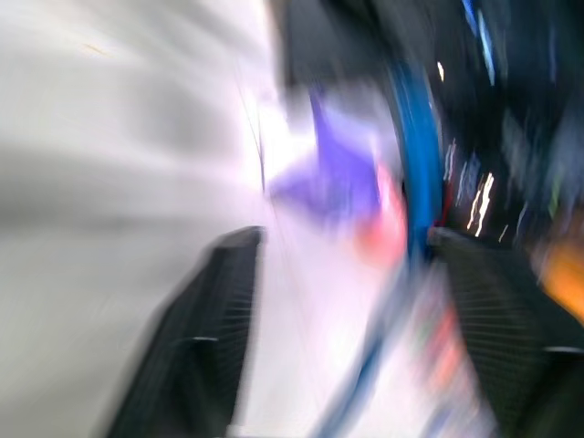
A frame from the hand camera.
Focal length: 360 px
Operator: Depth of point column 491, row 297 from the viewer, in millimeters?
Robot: 72 mm from the camera.
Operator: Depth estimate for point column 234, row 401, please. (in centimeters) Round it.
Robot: Around 7 cm.
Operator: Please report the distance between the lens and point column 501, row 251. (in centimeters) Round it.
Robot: Estimated at 8 cm.
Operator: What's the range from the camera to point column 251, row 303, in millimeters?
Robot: Roughly 84 mm from the viewpoint.
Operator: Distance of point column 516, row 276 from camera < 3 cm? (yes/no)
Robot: No
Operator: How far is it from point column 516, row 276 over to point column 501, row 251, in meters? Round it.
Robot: roughly 0.01 m
